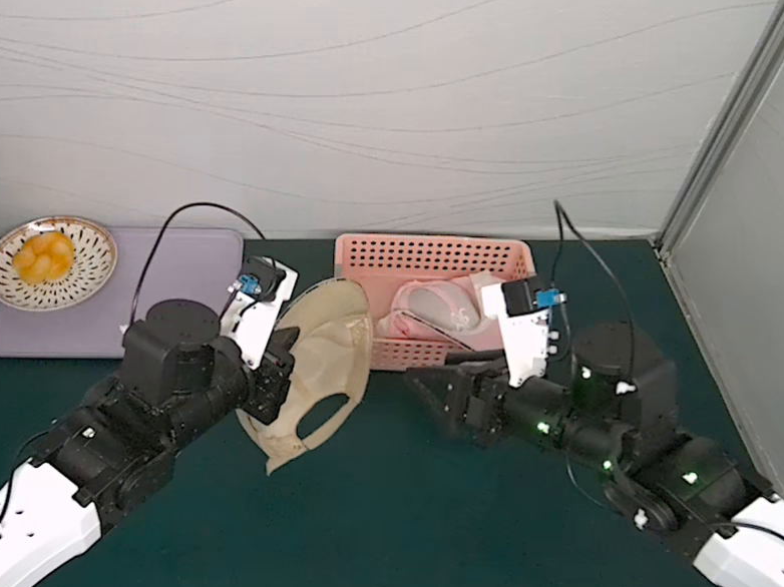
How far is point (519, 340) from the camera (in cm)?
63.4
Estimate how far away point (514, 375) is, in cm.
63.1
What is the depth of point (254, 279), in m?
0.606
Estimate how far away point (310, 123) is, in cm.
112.1
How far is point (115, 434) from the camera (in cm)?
54.8
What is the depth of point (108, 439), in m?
0.545
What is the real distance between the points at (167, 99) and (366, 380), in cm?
51.1
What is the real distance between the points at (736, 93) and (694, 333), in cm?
36.1
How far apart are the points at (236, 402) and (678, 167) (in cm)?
90.0
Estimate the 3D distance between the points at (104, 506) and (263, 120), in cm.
73.6
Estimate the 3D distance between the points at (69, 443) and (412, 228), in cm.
84.5
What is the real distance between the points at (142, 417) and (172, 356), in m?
0.063
